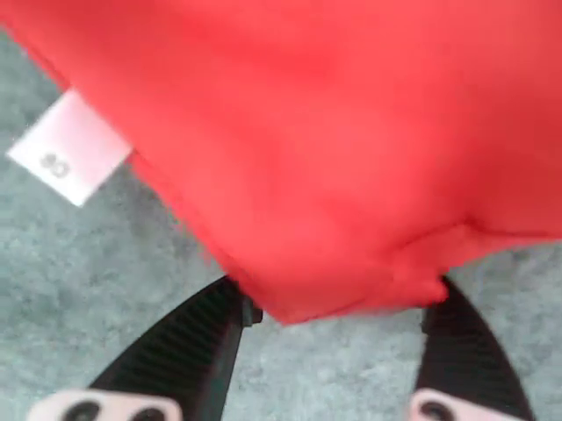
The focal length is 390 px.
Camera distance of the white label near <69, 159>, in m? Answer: About 0.096 m.
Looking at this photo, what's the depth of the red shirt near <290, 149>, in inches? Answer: Depth: 3.8 in.
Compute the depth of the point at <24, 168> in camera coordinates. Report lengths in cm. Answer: Maybe 10.6 cm.
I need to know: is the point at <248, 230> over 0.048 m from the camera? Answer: yes
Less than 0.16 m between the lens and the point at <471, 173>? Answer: yes
